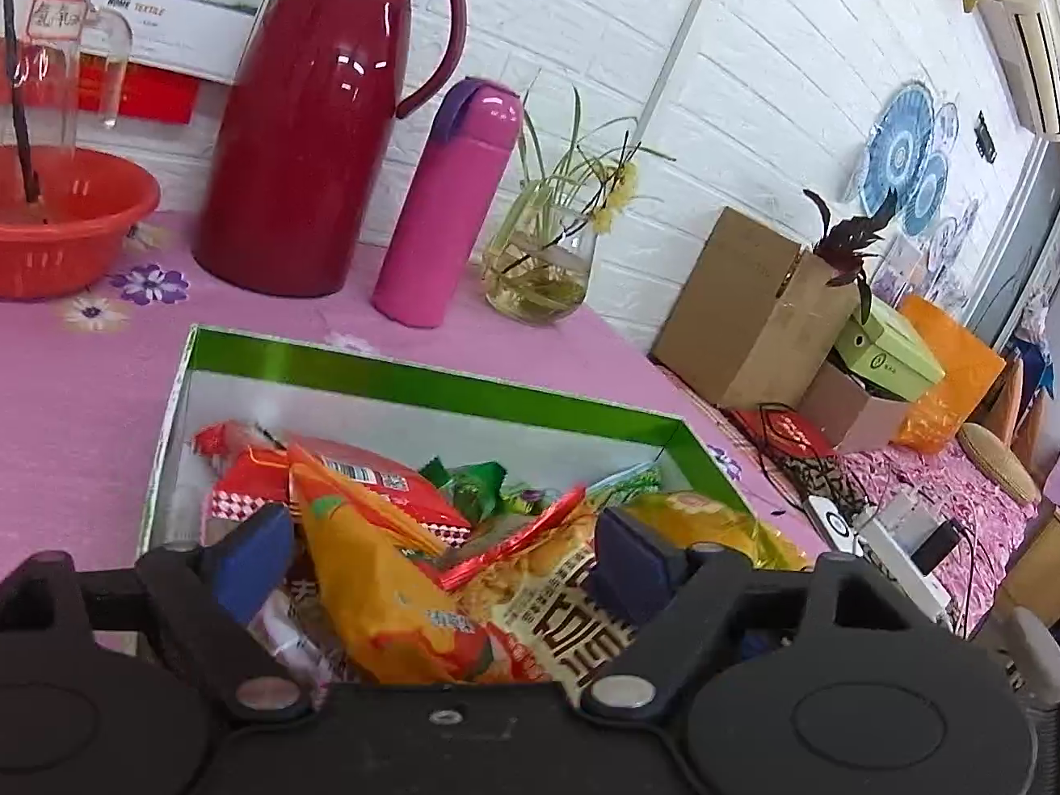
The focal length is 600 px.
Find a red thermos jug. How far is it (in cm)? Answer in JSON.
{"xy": [321, 120], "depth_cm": 39.6}
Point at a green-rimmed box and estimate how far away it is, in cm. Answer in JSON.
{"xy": [432, 379], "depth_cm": 28.7}
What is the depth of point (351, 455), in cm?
23.1
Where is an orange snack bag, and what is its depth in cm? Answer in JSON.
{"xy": [386, 596], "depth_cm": 13.0}
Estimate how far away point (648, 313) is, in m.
0.832
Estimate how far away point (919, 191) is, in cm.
97.2
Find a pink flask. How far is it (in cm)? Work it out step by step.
Pixel: (447, 200)
Endpoints: (409, 188), (486, 218)
Size in the image = √((486 − 409)² + (218 − 188)²) = 83 px
True size ≈ 6.2 cm
Depth = focal length × true size / size in the image = 600 × 6.2 / 83 = 44.8 cm
